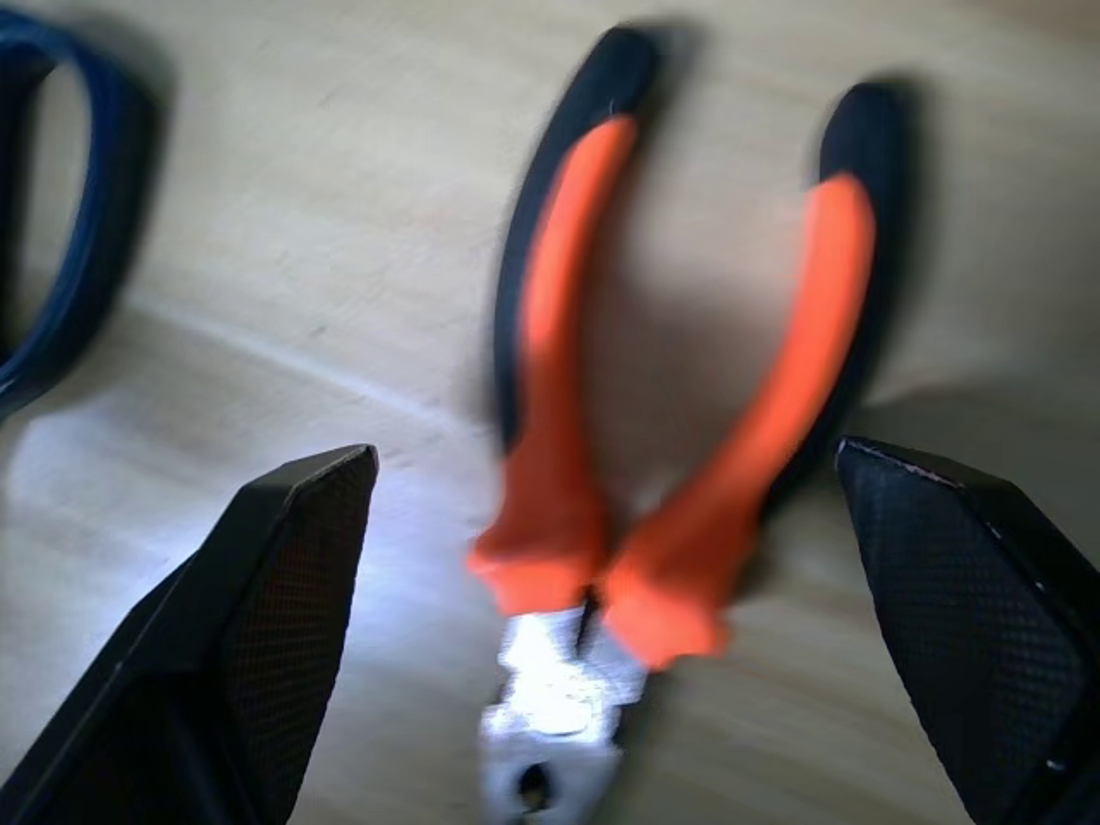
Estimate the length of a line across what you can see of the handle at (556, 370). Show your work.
True size ≈ 9.1 cm
Edge pixels: (531, 611), (590, 54)
Size in the image = √((590 − 531)² + (611 − 54)²) = 560 px
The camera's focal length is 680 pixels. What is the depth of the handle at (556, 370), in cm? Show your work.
Depth = focal length × true size ÷ size in the image = 680 × 9.1 ÷ 560 = 11.1 cm
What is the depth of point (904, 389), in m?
0.104
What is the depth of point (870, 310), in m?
0.104
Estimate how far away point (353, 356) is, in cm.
12.6
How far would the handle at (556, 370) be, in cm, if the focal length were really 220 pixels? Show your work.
Depth = focal length × true size ÷ size in the image = 220 × 9.1 ÷ 560 = 3.6 cm
